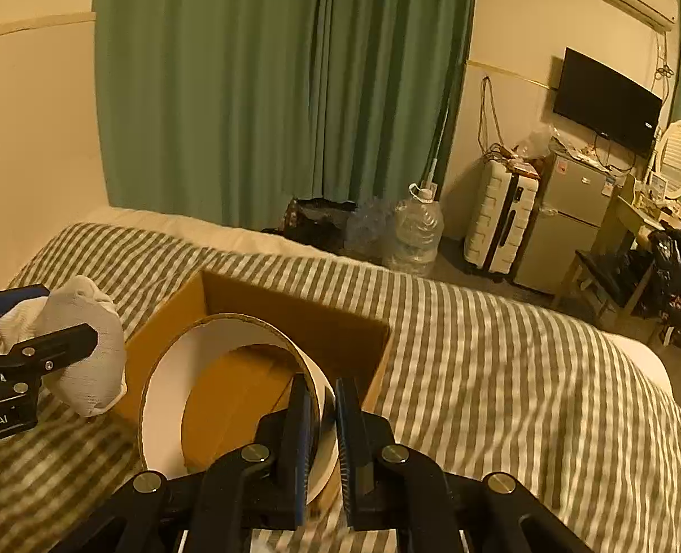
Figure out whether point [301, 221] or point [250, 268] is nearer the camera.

point [250, 268]

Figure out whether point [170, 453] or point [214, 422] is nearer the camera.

point [170, 453]

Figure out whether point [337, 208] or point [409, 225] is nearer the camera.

point [409, 225]

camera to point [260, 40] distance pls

133 cm

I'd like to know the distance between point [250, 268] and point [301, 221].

161 cm

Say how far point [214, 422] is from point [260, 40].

163 cm

